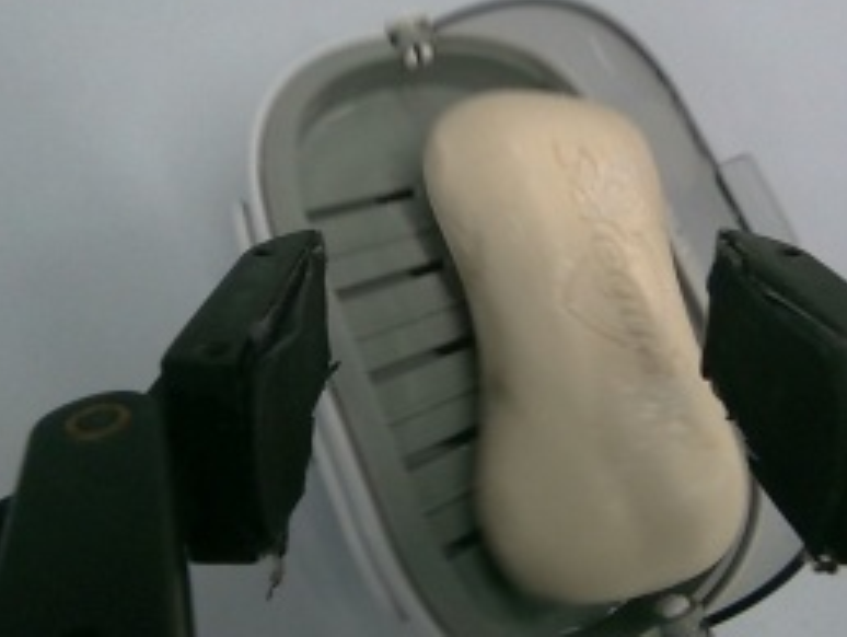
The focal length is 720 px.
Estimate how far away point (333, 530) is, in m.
0.164
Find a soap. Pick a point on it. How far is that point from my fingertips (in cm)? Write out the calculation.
Where the fingertips would meet: pixel (514, 284), depth ≈ 11.2 cm
Soap: pixel (612, 477), depth ≈ 13.3 cm
Forward = object depth - fingertip depth = 13.3 - 11.2 = 2.1 cm
Right of the fingertips ≈ 2.0 cm
Down from the fingertips ≈ 3.8 cm
Straight-line distance = sqrt(forward^2 + right^2 + down^2) = sqrt(2.1^2 + 2.0^2 + 3.8^2) = 4.8 cm
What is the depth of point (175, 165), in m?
0.182
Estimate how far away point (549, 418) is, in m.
0.137
